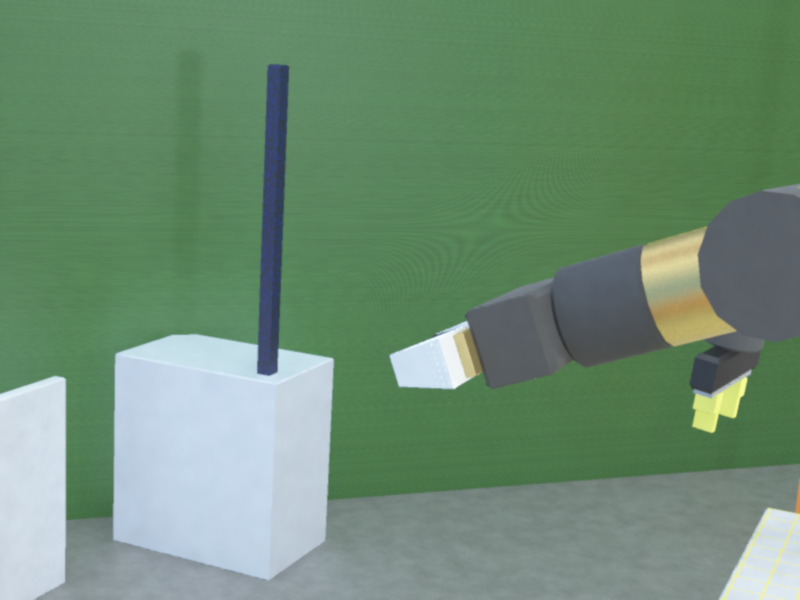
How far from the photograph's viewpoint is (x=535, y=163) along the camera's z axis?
369.7 cm

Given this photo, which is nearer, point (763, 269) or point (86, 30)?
point (763, 269)

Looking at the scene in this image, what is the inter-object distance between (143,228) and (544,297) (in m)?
2.803

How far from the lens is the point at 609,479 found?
401.1 centimetres

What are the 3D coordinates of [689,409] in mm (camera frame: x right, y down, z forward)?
(921, 348, 4069)

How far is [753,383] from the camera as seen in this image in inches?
162.74

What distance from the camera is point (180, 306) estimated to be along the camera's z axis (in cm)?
342.5

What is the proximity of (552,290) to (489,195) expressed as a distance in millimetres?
3031

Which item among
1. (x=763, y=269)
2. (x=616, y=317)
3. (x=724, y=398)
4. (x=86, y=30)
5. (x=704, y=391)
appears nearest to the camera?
(x=763, y=269)

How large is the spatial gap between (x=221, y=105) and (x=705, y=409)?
2.207 m

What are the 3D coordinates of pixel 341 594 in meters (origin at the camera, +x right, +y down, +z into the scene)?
(-0.141, 0.712, 3.090)

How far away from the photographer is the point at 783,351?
163.29 inches

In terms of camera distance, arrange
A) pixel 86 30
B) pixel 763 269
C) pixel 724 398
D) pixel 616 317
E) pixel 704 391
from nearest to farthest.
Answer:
1. pixel 763 269
2. pixel 616 317
3. pixel 704 391
4. pixel 724 398
5. pixel 86 30

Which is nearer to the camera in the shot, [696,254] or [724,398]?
[696,254]

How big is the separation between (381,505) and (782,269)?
3.161 metres

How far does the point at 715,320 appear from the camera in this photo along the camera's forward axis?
623mm

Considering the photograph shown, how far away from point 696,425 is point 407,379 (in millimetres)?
804

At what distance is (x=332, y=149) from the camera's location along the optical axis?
3.478m

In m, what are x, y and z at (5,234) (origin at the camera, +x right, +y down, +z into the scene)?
(-0.996, -0.165, 3.230)

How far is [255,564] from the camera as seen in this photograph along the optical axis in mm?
3146

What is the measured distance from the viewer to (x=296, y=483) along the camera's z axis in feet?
10.500

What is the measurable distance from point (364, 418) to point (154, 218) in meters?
0.843
